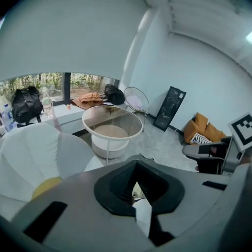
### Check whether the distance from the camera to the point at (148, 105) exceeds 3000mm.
No.

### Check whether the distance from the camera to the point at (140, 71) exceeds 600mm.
Yes.

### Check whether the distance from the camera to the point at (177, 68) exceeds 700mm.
Yes.

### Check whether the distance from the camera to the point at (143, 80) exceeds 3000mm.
No.

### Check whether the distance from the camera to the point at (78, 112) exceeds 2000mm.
No.

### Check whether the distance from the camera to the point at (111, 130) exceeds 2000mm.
No.

